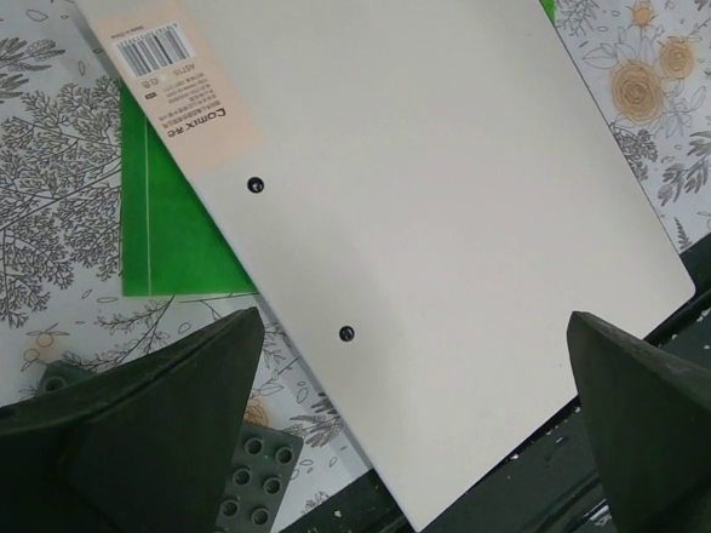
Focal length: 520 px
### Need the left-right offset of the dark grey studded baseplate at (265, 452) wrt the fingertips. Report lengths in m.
left: 0.077 meters

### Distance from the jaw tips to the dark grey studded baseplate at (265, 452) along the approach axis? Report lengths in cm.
1.3 centimeters

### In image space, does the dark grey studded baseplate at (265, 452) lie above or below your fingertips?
below

